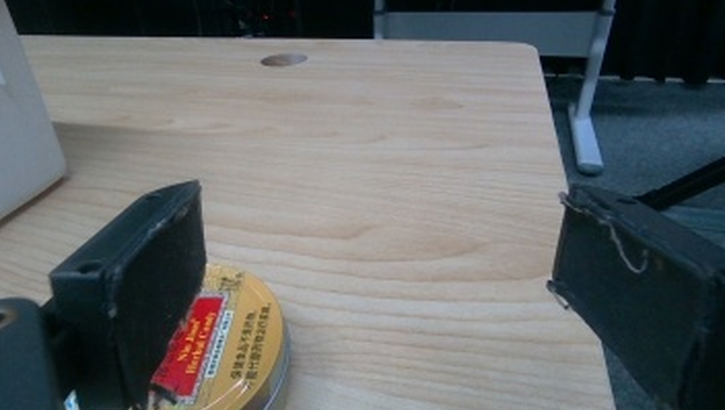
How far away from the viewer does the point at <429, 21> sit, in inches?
Approximately 58.3 inches.
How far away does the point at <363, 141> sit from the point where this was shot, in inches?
About 11.7 inches from the camera.
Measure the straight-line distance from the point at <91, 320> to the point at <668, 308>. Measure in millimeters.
Close to 87 millimeters.
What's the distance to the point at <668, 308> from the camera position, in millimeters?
It's 72 millimeters away.
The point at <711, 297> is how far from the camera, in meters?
I'd say 0.066 meters.
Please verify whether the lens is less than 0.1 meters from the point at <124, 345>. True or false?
True
